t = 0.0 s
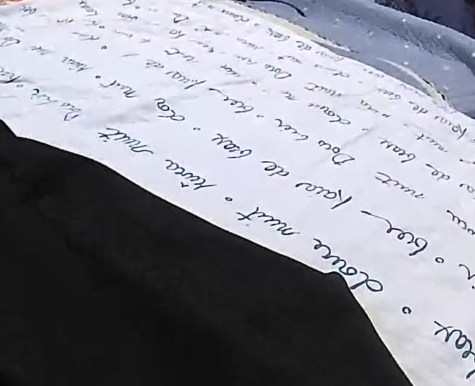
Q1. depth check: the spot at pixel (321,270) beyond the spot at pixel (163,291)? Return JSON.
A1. {"result": true}

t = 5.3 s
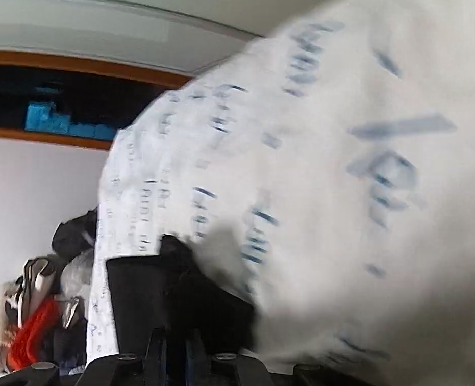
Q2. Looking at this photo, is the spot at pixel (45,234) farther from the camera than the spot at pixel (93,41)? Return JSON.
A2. {"result": true}

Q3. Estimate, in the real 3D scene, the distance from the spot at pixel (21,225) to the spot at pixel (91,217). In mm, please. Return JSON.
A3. {"result_mm": 555}

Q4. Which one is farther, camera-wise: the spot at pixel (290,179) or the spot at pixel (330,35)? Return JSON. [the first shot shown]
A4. {"result": "spot at pixel (330,35)"}

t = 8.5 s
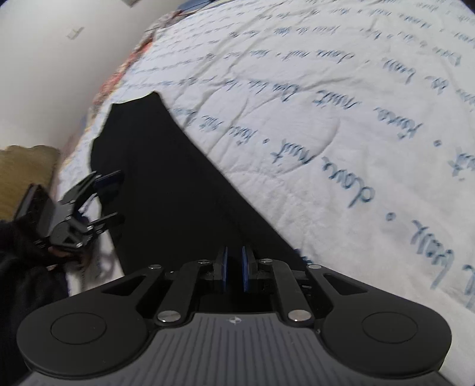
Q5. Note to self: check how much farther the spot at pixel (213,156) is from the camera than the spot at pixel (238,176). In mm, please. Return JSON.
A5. {"result_mm": 29}

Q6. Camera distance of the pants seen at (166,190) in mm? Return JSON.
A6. {"result_mm": 243}

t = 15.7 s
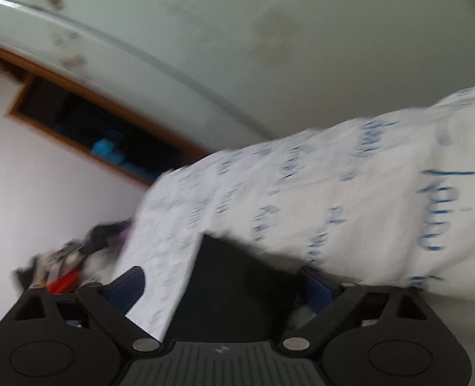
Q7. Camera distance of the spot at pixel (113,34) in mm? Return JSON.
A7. {"result_mm": 576}

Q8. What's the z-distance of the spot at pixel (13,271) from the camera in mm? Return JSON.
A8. {"result_mm": 1860}

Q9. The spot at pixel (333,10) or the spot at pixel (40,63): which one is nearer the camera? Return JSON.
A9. {"result": "spot at pixel (333,10)"}

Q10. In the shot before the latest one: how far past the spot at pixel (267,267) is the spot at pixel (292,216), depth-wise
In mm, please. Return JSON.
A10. {"result_mm": 50}

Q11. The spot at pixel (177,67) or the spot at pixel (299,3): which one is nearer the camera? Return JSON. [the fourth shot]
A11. {"result": "spot at pixel (299,3)"}

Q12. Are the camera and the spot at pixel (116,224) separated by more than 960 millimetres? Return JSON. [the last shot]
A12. {"result": true}

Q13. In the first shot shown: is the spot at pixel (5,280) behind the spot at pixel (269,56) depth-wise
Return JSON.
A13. {"result": false}

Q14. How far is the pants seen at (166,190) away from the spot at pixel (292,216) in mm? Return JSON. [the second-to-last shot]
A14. {"result_mm": 154}

